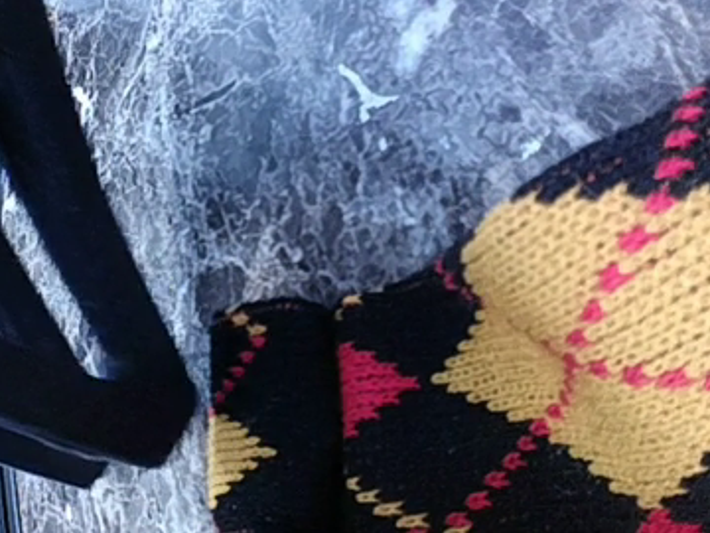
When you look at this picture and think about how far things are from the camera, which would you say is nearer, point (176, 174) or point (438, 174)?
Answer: point (438, 174)
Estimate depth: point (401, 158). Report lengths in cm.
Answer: 10.7
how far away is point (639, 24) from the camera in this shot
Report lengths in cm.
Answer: 8.0
